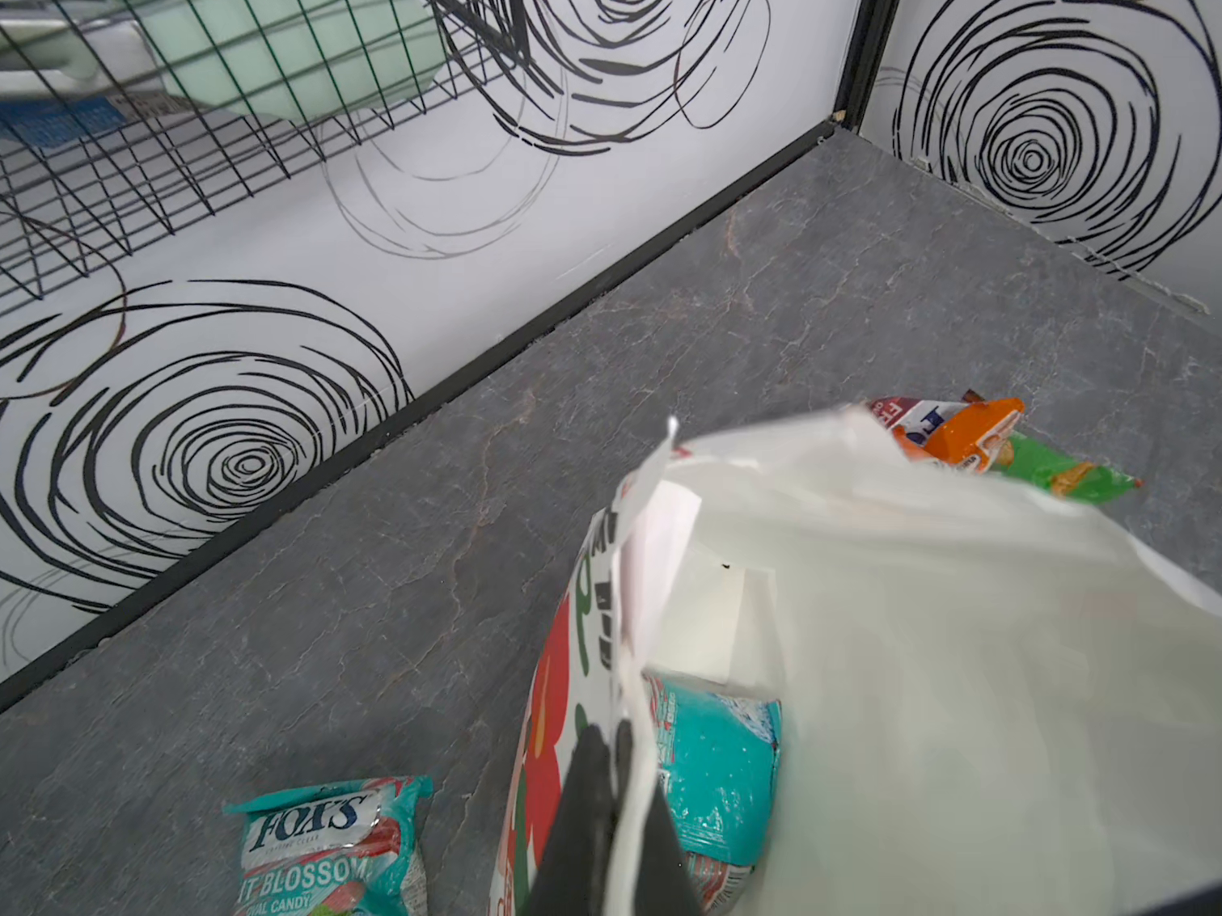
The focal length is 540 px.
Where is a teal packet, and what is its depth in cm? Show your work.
Location: (331, 846)
Edge pixels: (242, 846), (418, 846)
Apparent size = 418 − 242 = 176 px
True size ≈ 10.5 cm
Depth = focal length × true size ÷ apparent size = 540 × 10.5 ÷ 176 = 32.2 cm
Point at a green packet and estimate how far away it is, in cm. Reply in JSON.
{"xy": [1032, 462], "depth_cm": 36.3}
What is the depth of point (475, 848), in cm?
34.2
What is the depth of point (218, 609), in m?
0.428
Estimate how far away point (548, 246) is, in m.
0.530
